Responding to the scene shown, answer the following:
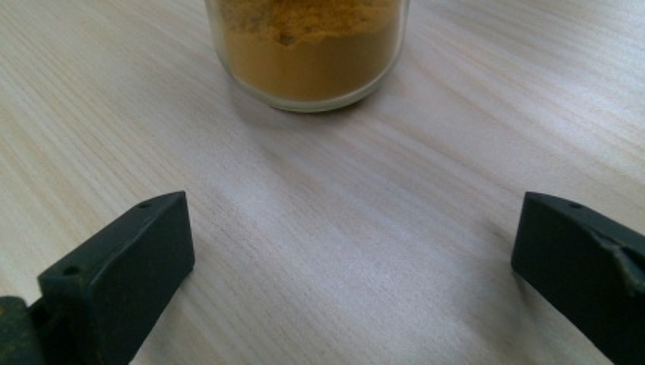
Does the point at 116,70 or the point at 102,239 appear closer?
the point at 102,239

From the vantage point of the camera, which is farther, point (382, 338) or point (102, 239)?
point (382, 338)

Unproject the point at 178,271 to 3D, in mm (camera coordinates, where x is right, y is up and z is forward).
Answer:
(-38, -24, 87)

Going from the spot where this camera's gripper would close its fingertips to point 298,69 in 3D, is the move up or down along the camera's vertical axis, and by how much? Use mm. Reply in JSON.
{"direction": "up", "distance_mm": 53}

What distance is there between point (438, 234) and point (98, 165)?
0.147 meters

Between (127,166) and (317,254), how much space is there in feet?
0.303

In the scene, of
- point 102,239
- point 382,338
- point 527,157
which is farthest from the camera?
point 527,157

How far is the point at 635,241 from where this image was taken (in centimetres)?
6.6

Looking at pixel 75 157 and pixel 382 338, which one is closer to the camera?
pixel 382 338

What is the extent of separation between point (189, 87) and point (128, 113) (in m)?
0.031

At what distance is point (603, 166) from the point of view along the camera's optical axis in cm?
14.0

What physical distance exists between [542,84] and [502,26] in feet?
0.143

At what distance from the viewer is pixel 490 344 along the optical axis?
0.109 metres

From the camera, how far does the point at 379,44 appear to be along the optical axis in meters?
0.137

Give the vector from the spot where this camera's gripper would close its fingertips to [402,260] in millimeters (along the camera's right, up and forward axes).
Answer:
(21, -23, 10)

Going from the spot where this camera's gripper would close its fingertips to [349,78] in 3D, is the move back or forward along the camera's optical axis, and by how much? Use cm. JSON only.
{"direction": "forward", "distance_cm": 2.9}

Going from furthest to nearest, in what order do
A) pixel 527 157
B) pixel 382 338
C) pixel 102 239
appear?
1. pixel 527 157
2. pixel 382 338
3. pixel 102 239

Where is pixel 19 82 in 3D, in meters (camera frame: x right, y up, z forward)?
(-0.151, 0.049, 0.164)

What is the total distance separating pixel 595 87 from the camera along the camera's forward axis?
0.526ft

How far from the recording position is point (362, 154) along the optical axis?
14.4 centimetres

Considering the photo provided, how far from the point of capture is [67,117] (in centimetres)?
15.6

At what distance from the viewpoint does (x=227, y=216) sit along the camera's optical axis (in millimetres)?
132

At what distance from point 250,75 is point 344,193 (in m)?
0.066

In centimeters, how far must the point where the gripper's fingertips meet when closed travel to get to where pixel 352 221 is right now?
2.0

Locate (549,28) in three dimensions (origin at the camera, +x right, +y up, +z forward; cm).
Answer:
(12.5, 8.5, 18.0)

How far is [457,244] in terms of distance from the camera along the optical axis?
0.411 feet

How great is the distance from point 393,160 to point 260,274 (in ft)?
0.236
